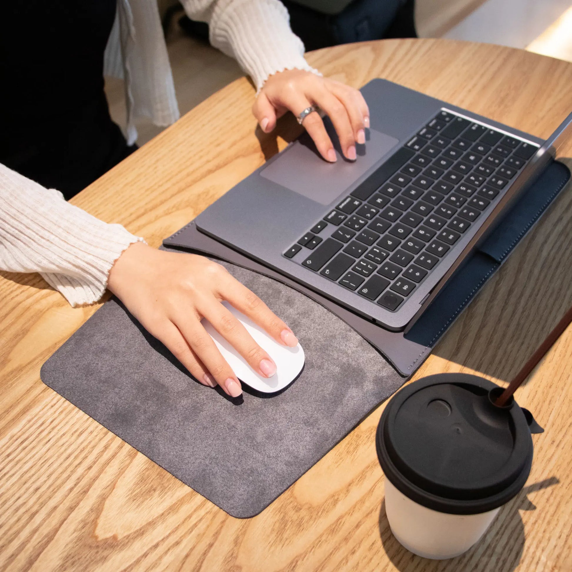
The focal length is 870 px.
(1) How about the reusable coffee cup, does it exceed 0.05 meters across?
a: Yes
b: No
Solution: a
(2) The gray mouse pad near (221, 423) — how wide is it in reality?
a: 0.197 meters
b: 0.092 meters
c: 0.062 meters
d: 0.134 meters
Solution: a
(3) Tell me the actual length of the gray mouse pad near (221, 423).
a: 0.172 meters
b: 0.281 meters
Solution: b
